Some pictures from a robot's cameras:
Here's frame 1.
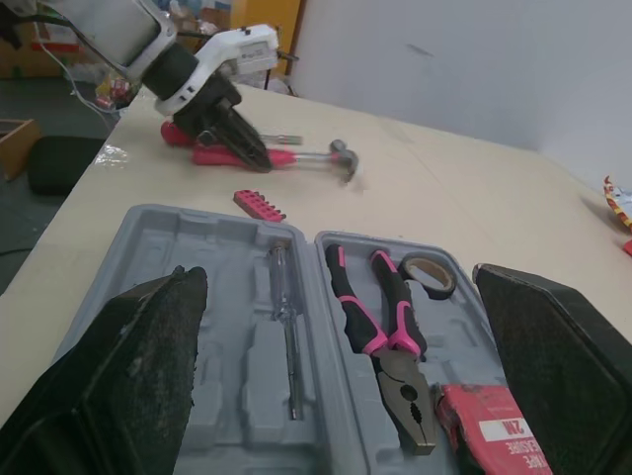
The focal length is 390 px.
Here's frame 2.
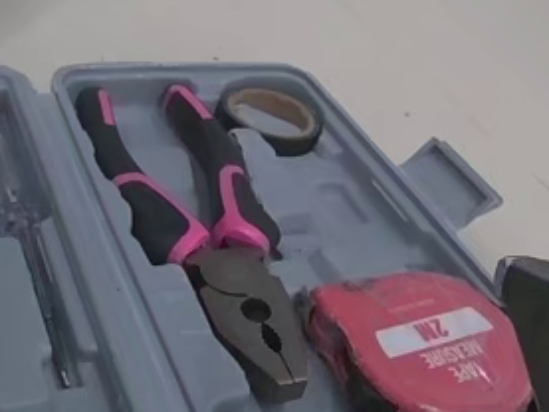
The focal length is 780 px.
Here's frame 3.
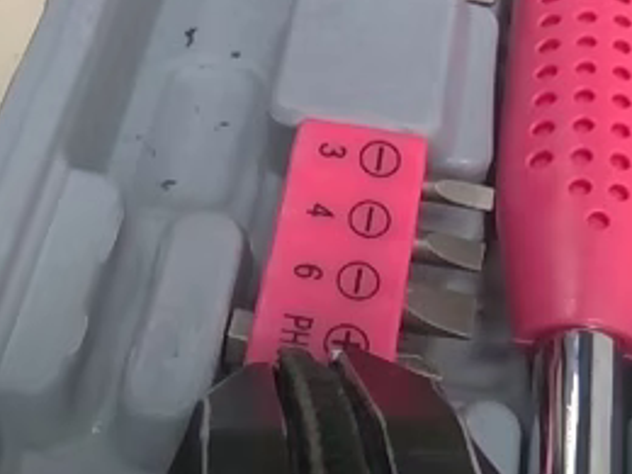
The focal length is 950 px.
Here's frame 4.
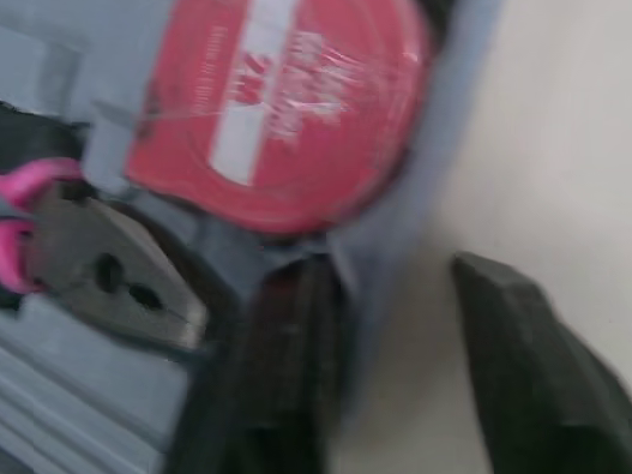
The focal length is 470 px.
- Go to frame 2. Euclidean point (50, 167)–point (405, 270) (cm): 12.5
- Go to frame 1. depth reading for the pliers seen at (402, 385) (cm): 20.2
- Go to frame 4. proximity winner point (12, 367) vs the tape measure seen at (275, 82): tape measure seen at (275, 82)
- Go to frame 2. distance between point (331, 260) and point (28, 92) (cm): 12.8
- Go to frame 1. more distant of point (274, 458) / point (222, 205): point (222, 205)
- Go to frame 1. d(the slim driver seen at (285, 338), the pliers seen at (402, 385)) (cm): 6.6
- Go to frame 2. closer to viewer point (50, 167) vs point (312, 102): point (50, 167)
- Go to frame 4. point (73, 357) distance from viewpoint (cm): 12.3
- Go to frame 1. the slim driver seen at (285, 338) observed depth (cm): 20.9
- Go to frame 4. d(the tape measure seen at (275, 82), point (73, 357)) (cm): 8.6
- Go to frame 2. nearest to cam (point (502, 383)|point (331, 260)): point (502, 383)
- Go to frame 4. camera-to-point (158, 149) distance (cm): 10.6
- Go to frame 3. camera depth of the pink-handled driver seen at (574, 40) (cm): 12.0
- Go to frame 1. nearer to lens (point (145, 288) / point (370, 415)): point (145, 288)
